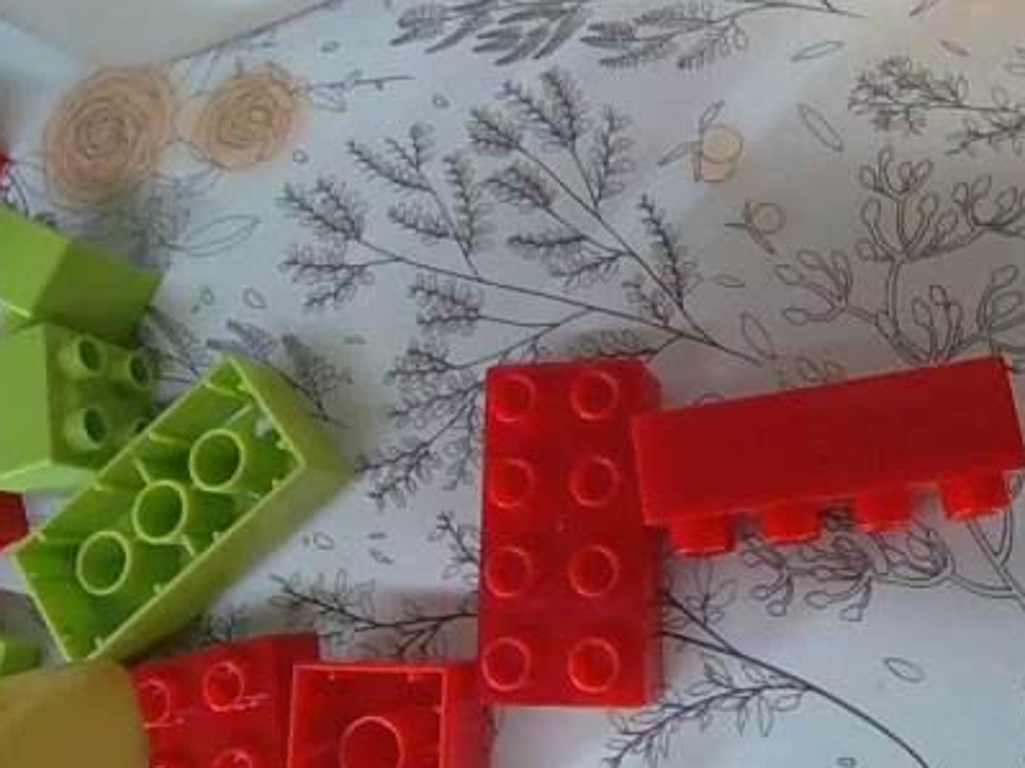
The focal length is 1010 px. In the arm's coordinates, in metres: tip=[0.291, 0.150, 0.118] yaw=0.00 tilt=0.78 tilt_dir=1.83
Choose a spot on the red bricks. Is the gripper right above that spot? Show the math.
Red bricks: pixel (571, 527)
Where the gripper would land: (754, 674)
Offset right in the image ≈ -0.029 m
Offset up in the image ≈ 0.026 m
Image right, in the arm's axes = (cos(yaw), sin(yaw)) = (cos(0.00), sin(0.00)) = (1.000, 0.000)
Image up, in the arm's axes = (-sin(yaw), cos(yaw)) = (0.000, 1.000)
Move = offset right × image right + offset up × image up = -0.029 × (1.000, 0.000) + 0.026 × (0.000, 1.000) = (-0.029, 0.026) m
New position = tip + move = (0.291, 0.150) + (-0.029, 0.026) = (0.262, 0.176) m
Length of the move = √((-0.029)² + 0.026²) = 0.039 m
Lined up (within 0.02 m)? 0.039 ≥ 0.02, so no
